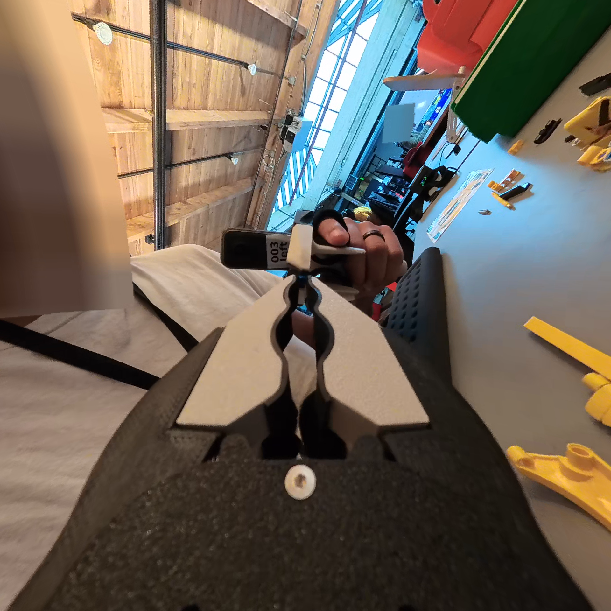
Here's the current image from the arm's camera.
The surface at (54, 400) and the surface at (319, 47) sit about 590.1 centimeters from each other.
The surface at (503, 586) appears at a camera distance of 3.8 centimeters.
Looking through the camera, the surface at (83, 461) is about 18.2 centimeters away.
Judging by eye, the surface at (116, 38) is 218.2 centimeters from the camera.
Of the surface at (319, 47) and the surface at (583, 13), the more distant from the viewpoint is the surface at (319, 47).
From where the picture was taken, the surface at (576, 506) is about 10.0 centimeters away.
